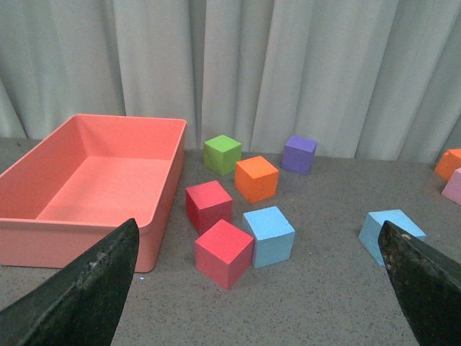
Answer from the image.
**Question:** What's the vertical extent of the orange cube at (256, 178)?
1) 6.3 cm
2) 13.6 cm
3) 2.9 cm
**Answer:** 1

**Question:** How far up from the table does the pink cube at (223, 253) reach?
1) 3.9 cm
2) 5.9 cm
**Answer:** 2

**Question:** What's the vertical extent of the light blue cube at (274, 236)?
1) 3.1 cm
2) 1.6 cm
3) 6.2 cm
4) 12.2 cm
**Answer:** 3

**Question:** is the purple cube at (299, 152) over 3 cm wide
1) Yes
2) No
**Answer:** 1

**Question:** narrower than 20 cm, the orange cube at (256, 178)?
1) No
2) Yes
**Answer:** 2

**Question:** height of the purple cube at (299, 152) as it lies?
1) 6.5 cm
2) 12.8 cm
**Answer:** 1

